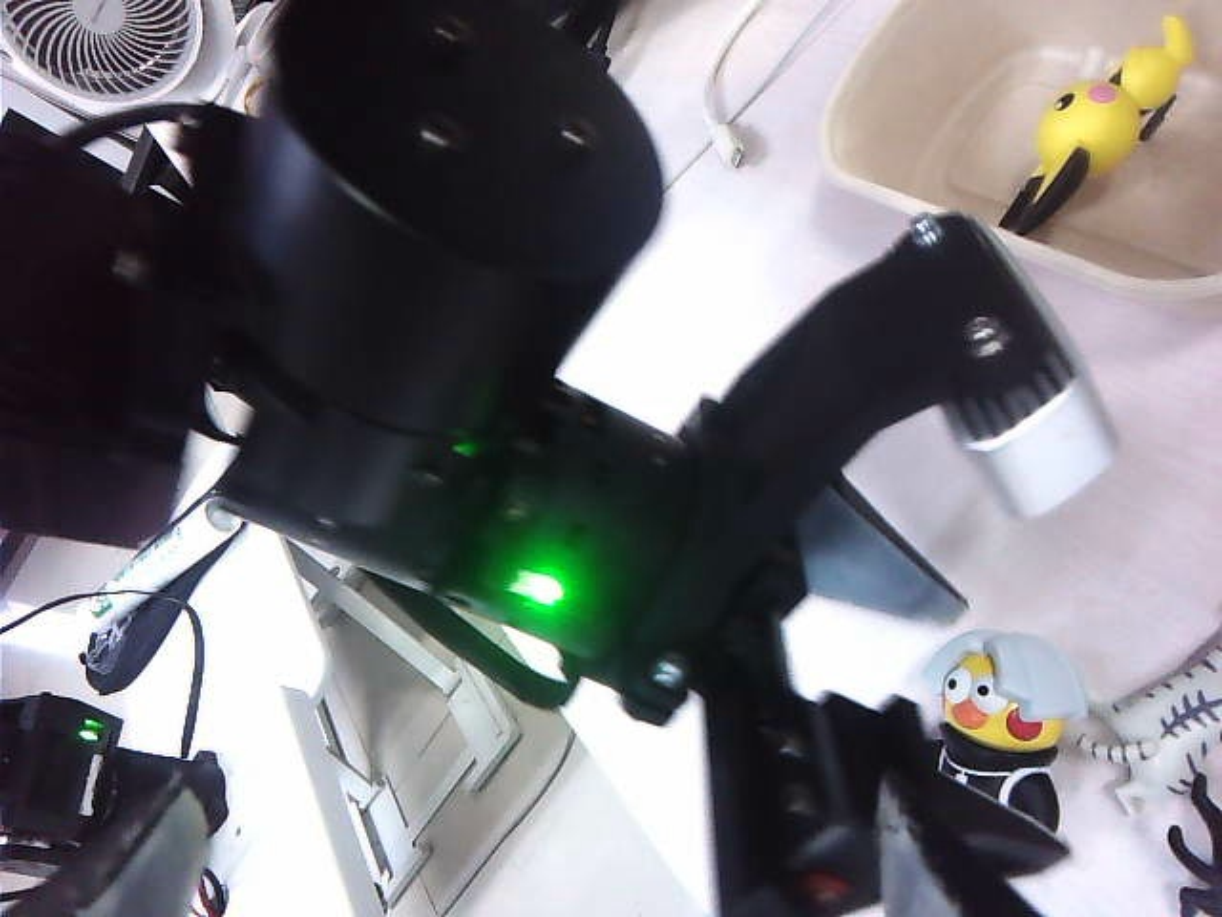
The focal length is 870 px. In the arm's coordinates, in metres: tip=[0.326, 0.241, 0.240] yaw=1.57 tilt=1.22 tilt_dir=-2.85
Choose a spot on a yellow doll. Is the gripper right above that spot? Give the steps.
Yellow doll: pixel (1098, 119)
Spot straight below the gripper: below the image
Error right in the image ~ 0.074 m
Error up in the image ~ 0.227 m
Image right, in the arm's axes = (cos(yaw), sin(yaw)) = (cos(1.57), sin(1.57)) = (0.001, 1.000)
Image up, in the arm's axes = (-sin(yaw), cos(yaw)) = (-1.000, 0.001)
Move = error right * image right + error up * image up = 0.074 * (0.001, 1.000) + 0.227 * (-1.000, 0.001) = (-0.227, 0.074) m
Target = tip + move = (0.326, 0.241) + (-0.227, 0.074) = (0.099, 0.315) m
Length of the move = sqrt((-0.227)**2 + 0.074**2) = 0.239 m
Lined up (within 0.02 m)? 0.239 >= 0.02, so no
